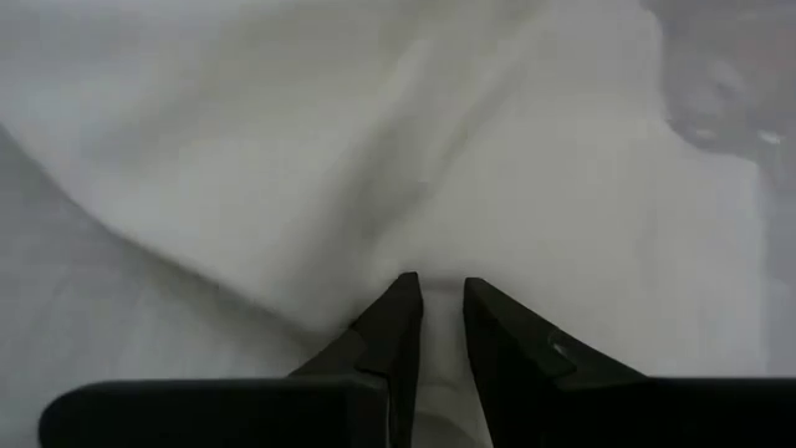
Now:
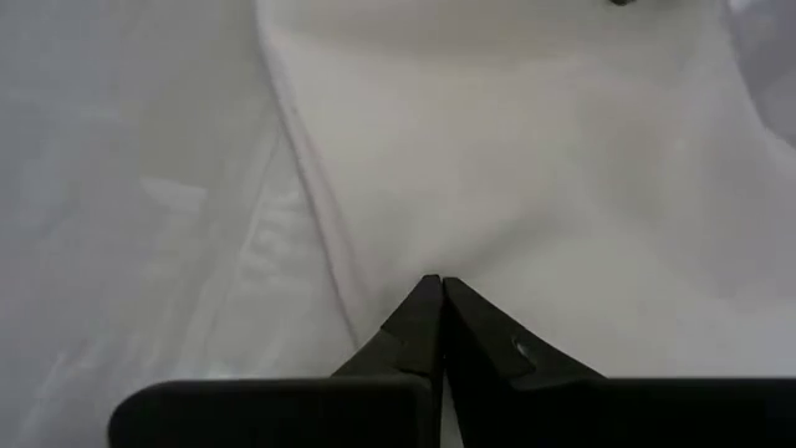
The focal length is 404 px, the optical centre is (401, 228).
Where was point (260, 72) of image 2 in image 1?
out of view
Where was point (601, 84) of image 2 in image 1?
out of view
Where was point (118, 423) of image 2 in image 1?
on the gripper
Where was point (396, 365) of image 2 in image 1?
on the gripper
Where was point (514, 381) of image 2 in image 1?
on the gripper
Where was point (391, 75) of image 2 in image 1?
out of view
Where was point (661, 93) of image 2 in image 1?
out of view
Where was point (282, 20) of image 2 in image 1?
out of view
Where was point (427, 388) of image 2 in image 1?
on the gripper
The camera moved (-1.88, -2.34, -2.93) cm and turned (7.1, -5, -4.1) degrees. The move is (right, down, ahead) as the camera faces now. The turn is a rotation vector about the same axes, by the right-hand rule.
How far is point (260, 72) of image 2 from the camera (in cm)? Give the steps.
Same point in image 1: out of view, so can't triangulate
Estimated depth ~ 14.5 cm
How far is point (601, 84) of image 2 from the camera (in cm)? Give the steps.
Same point in image 1: out of view, so can't triangulate
Estimated depth ~ 16.3 cm
